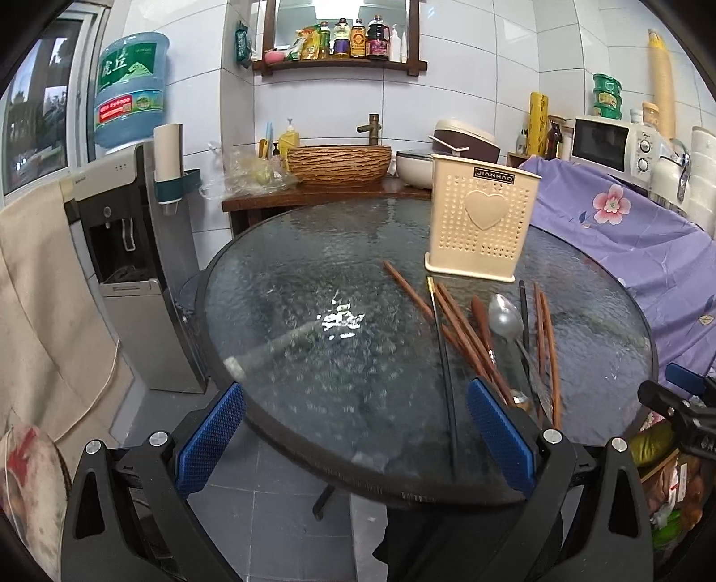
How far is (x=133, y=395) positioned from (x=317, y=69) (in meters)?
1.630

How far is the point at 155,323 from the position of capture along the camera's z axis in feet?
2.465

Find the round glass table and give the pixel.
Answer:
[313,278]

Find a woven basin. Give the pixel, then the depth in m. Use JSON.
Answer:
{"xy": [338, 163], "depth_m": 0.791}

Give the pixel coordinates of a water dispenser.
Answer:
(130,250)

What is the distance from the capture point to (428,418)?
181 mm

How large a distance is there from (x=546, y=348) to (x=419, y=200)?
62.3 cm

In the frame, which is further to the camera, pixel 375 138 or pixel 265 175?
pixel 375 138

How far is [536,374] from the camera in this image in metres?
0.197

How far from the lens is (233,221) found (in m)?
0.881

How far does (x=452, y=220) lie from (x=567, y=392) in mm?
241

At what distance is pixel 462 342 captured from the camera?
0.229m

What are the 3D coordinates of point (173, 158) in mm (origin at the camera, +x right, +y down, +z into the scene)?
(-510, -395, 557)

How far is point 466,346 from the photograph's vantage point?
0.719ft

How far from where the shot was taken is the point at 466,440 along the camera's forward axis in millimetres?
163

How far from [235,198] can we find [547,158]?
1296 millimetres

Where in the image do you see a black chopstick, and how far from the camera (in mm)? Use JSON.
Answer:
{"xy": [442, 358], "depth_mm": 232}

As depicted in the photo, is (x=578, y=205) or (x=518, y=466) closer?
(x=518, y=466)

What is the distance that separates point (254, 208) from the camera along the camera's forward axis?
82.3cm

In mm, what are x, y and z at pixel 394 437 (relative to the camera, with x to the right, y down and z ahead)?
(25, 92, 169)

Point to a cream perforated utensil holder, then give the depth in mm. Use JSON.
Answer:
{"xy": [481, 226], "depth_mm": 316}

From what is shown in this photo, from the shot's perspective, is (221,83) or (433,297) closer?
(433,297)
